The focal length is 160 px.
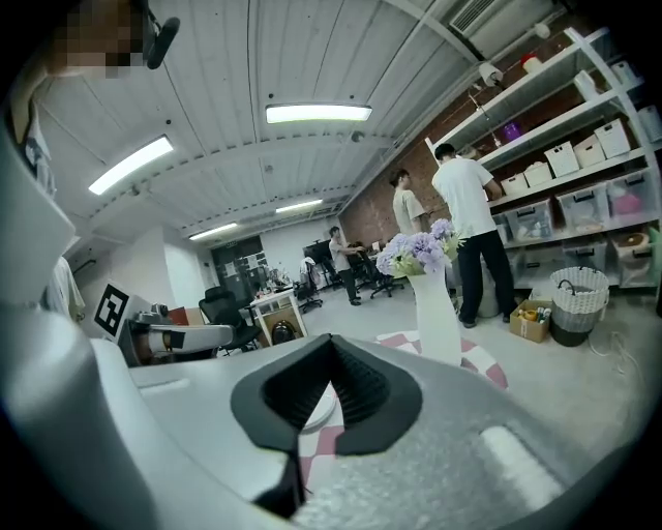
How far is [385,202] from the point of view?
3.326 m

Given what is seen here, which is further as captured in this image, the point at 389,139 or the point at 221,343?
the point at 389,139

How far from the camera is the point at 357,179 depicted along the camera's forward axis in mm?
3986

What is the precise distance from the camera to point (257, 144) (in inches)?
69.32

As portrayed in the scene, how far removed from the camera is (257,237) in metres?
4.548

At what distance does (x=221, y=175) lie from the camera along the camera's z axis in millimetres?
2077

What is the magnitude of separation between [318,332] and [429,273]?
87.39 inches

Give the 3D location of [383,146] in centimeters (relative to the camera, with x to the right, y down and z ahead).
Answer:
(95.5, -210.3, 245.1)

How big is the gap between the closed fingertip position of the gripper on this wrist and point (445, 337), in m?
0.282

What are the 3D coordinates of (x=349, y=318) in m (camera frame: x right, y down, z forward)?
(0.273, 0.909, 2.344)

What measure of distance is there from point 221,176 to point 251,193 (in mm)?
875

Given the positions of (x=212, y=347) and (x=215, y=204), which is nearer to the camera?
(x=212, y=347)

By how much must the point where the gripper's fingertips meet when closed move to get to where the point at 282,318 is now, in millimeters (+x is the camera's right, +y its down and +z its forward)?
(-657, 742, 1903)

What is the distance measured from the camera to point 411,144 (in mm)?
2180

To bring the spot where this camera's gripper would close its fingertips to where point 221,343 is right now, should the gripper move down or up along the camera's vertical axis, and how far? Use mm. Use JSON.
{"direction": "down", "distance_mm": 41}

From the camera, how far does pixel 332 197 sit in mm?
4194

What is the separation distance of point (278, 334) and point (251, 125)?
8.662ft

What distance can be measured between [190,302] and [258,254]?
7.585 feet

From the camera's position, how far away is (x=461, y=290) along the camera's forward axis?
157.5 centimetres

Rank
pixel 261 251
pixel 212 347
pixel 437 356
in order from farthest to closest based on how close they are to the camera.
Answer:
pixel 261 251, pixel 437 356, pixel 212 347

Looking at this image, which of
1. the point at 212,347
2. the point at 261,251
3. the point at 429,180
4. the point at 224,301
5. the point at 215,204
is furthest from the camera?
the point at 261,251

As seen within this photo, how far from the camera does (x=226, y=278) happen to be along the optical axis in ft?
13.755

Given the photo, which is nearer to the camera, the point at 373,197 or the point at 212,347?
the point at 212,347

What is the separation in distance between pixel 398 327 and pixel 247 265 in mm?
4395

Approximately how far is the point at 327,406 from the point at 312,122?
2.703 metres

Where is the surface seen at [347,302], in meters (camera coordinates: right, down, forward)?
(0.324, 0.898, 3.207)

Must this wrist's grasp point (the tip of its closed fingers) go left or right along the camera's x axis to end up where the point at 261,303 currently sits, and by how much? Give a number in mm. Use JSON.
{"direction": "left", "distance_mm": 895}
